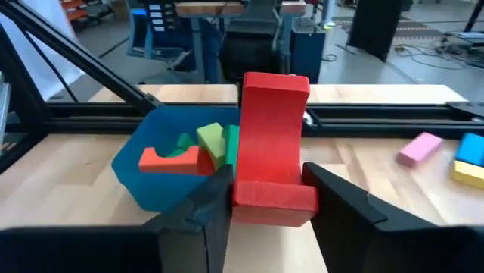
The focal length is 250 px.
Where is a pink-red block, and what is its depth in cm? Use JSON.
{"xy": [424, 145], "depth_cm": 33.4}
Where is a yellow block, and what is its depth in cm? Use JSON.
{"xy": [467, 173], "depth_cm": 29.2}
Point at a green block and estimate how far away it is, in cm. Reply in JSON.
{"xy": [210, 140], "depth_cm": 27.7}
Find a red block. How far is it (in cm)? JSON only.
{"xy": [274, 201], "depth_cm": 8.1}
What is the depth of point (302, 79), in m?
0.108
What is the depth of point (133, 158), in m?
0.274
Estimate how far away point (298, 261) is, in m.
0.228
